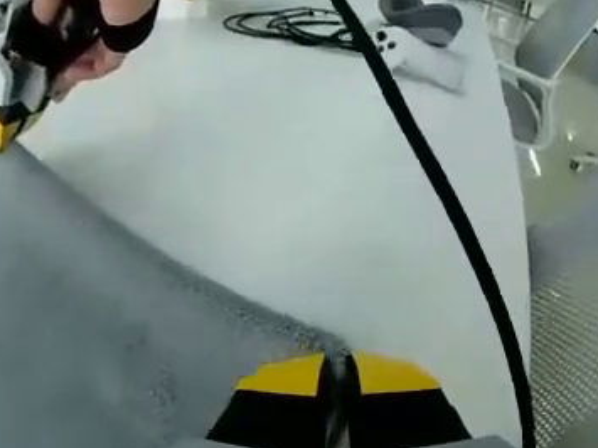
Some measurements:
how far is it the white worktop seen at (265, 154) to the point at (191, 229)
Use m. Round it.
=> Approximately 0.09 m.
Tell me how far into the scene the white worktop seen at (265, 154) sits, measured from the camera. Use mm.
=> Approximately 263 mm.
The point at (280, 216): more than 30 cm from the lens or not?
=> Nope.
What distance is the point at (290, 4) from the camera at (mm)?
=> Approximately 689 mm.
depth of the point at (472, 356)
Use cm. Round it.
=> Approximately 15 cm.
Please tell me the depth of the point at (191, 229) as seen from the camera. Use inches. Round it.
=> Approximately 8 in.
